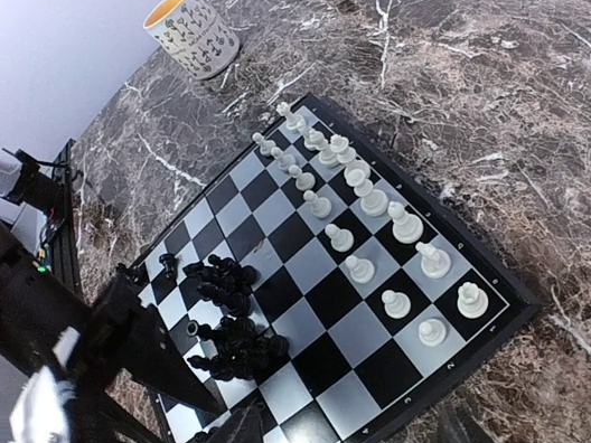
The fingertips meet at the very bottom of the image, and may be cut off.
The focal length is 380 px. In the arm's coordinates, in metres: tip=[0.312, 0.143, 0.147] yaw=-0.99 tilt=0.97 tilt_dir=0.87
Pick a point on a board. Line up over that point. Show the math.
Board: at (356, 375)
Where the gripper would land: (438, 417)
Gap right in the picture ≈ -0.046 m
Gap up in the picture ≈ 0.028 m
Picture right, in the arm's axes = (cos(yaw), sin(yaw)) = (cos(-0.99), sin(-0.99)) = (0.549, -0.836)
Picture up, in the arm's axes = (-sin(yaw), cos(yaw)) = (0.836, 0.549)
Move = gap right × picture right + gap up × picture up = -0.046 × (0.549, -0.836) + 0.028 × (0.836, 0.549) = (-0.002, 0.054) m
New position = tip + move = (0.312, 0.143) + (-0.002, 0.054) = (0.310, 0.197) m
Length of the move = √((-0.002)² + 0.054²) = 0.054 m
Lined up before the move (within 0.02 m)? 0.054 ≥ 0.02, so no
